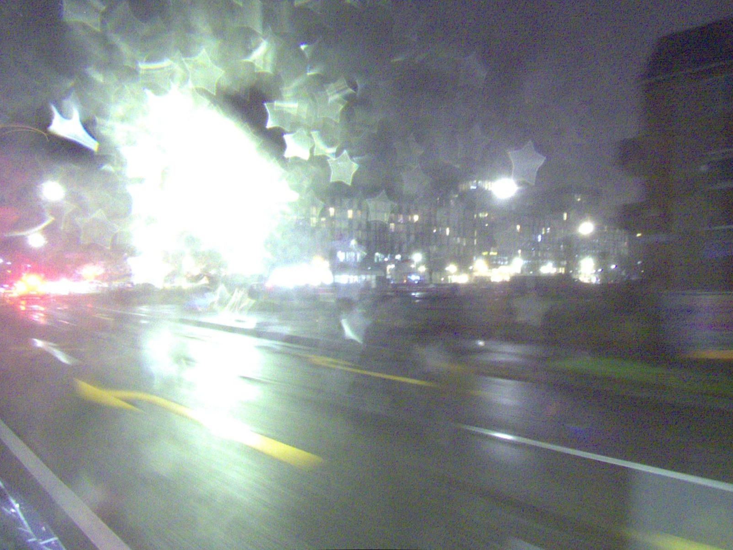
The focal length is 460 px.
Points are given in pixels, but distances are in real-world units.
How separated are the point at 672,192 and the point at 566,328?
1129 centimetres

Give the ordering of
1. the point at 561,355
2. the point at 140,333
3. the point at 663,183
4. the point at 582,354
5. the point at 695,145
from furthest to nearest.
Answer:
the point at 663,183 → the point at 140,333 → the point at 561,355 → the point at 582,354 → the point at 695,145

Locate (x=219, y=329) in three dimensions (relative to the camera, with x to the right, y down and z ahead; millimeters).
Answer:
(-4405, 1585, 13820)

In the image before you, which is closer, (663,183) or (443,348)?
(443,348)

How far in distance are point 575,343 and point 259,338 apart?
768 centimetres

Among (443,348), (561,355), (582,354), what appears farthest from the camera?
(443,348)

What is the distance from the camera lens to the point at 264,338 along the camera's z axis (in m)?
11.9

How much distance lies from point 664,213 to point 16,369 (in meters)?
20.9

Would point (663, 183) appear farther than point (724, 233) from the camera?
Yes

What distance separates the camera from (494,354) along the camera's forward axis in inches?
453

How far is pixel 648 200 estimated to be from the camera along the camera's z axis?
60.4 feet

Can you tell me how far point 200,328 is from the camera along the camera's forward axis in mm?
14883

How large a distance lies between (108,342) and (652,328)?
40.9ft

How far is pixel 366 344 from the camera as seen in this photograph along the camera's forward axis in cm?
984

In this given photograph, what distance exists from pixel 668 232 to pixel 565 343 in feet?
37.4

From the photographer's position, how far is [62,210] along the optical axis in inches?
1755

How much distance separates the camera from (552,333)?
10566 mm

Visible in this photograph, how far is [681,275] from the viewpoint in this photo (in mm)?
17618

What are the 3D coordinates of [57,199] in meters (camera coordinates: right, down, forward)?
(-29.63, -7.03, 44.27)

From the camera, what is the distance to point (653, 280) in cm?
1820

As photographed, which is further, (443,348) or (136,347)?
(443,348)

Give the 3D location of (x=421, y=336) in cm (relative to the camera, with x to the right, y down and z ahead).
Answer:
(152, 164, 1260)

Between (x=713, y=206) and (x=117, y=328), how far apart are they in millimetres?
21919
